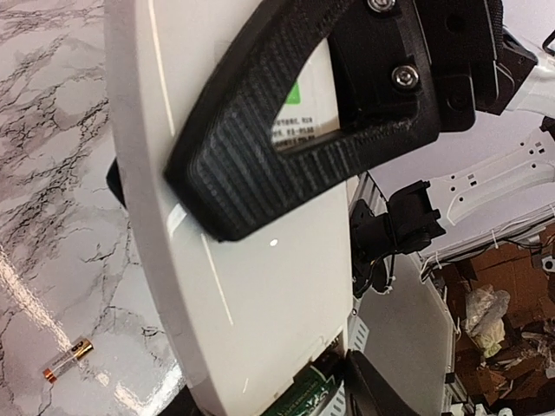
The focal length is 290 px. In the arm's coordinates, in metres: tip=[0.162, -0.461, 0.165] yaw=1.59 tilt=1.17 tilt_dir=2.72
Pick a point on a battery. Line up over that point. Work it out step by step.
Battery: pixel (68, 359)
Spot straight below the gripper: (285, 366)
Error right in the image ~ -0.059 m
Error up in the image ~ -0.009 m (measured in the arm's xy plane; from this camera angle, the point appears above the landing spot)
Image right, in the arm's axes = (cos(yaw), sin(yaw)) = (cos(1.59), sin(1.59)) = (-0.019, 1.000)
Image up, in the arm's axes = (-sin(yaw), cos(yaw)) = (-1.000, -0.019)
Move = error right * image right + error up * image up = -0.059 * (-0.019, 1.000) + (-0.009) * (-1.000, -0.019) = (0.010, -0.059) m
New position = tip + move = (0.162, -0.461) + (0.010, -0.059) = (0.172, -0.520) m
Length of the move = sqrt(0.010**2 + (-0.059)**2) = 0.060 m
Lined up before the move (within 0.02 m)? 0.060 >= 0.02, so no
